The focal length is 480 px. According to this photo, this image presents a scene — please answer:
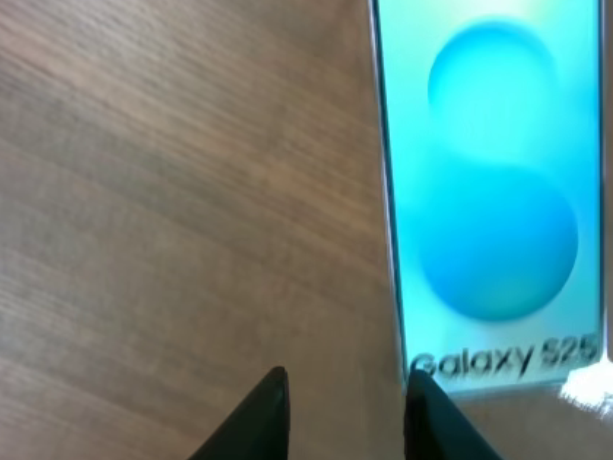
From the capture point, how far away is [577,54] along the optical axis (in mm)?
136

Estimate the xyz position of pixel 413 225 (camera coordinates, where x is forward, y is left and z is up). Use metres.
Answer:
(0.147, -0.034, 0.001)

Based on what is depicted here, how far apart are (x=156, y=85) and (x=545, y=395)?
0.17 m

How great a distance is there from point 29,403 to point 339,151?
13.3 centimetres

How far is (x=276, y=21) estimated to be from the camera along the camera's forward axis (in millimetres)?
146

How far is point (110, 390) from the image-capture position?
6.53 inches

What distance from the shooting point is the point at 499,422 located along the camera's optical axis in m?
0.17

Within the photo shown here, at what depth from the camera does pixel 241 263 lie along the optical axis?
158 millimetres

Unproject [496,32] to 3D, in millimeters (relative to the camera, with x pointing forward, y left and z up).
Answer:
(136, -57, 59)

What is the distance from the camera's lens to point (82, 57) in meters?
0.15

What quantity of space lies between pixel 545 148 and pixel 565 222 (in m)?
0.03

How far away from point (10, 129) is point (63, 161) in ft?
0.06

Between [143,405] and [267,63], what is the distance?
0.12m

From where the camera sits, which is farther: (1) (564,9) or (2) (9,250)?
(2) (9,250)

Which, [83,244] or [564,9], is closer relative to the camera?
[564,9]

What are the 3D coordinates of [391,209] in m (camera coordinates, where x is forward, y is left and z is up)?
(0.149, -0.027, 0.007)

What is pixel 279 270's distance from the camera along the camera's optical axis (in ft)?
0.52

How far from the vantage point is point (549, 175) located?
142 millimetres

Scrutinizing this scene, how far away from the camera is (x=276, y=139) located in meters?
0.15

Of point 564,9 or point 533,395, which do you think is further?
point 533,395

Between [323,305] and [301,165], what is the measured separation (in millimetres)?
47
